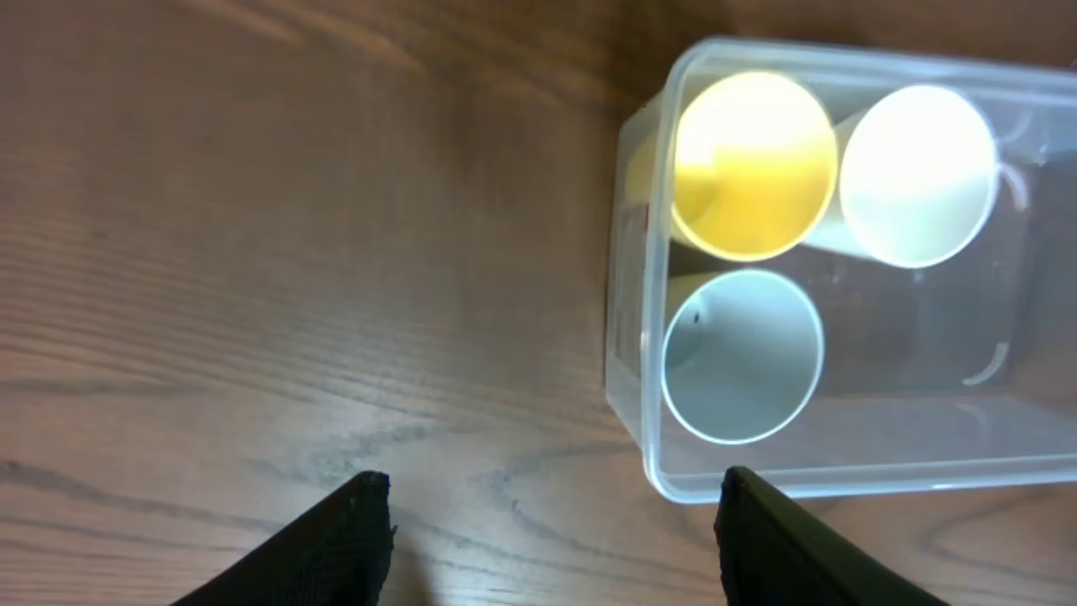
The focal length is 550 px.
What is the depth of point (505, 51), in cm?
28.6
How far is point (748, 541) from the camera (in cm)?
7.8
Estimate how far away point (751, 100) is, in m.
0.246
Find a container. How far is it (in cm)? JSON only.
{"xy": [939, 411], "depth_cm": 36.9}
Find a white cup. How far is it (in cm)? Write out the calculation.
Pixel: (906, 216)
Edges: (888, 263), (936, 86)
Apparent size = sqrt((936 - 888)^2 + (263 - 86)^2) = 183 px
Real size: about 7.7 cm
Distance = focal length * real size / apparent size = 550 * 7.7 / 183 = 23.1 cm
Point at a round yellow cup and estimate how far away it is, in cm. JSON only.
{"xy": [758, 143], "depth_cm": 27.9}
